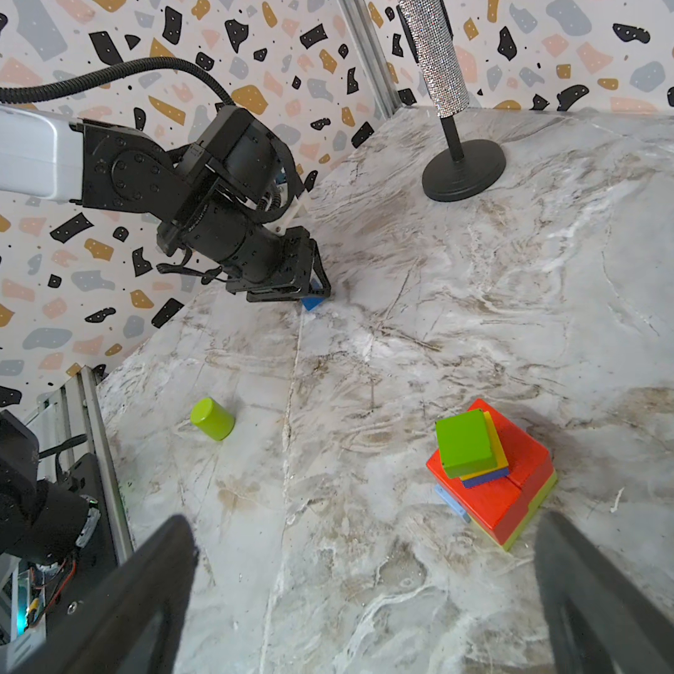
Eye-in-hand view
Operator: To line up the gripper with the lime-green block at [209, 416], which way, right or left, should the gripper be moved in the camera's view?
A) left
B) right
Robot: A
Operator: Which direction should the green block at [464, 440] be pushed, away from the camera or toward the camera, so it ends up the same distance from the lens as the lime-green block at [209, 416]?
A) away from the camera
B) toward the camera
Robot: A
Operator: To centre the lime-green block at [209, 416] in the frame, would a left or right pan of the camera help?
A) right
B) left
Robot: B
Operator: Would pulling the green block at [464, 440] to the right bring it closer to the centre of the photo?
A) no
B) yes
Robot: A
